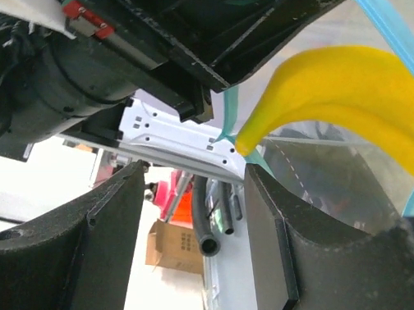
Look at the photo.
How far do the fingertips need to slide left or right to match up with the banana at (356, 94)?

The lateral move that lines the hand up with the banana at (356, 94) is 8.2 cm to the right.

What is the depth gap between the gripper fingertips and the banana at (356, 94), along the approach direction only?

The banana at (356, 94) lies ahead of the gripper tips, along the gripper axis, by 4.9 cm.

